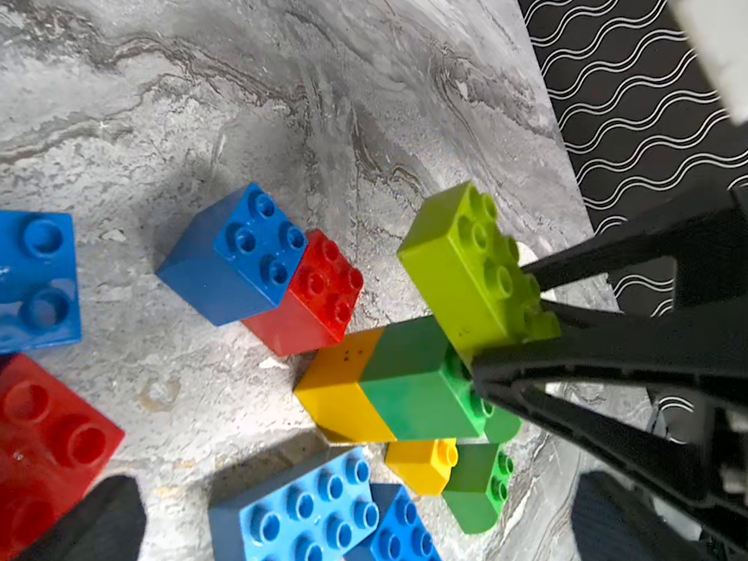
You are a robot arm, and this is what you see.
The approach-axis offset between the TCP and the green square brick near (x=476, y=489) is 11 centimetres.
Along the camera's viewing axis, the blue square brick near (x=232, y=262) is 16 centimetres out.
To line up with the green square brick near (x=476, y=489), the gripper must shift right.
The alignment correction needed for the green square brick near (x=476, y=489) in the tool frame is 6 centimetres right and 14 centimetres down.
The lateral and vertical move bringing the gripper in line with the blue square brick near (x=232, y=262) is 4 centimetres left and 1 centimetre up.
